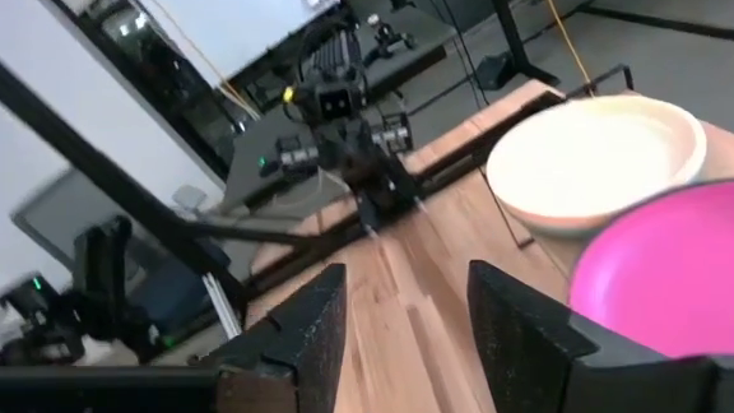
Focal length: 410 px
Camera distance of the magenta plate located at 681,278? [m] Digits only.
0.30
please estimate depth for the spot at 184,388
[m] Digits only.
0.03
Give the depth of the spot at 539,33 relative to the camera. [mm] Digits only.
3225
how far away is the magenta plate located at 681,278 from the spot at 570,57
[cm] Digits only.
287
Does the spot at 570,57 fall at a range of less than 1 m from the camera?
no
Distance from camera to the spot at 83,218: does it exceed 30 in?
yes
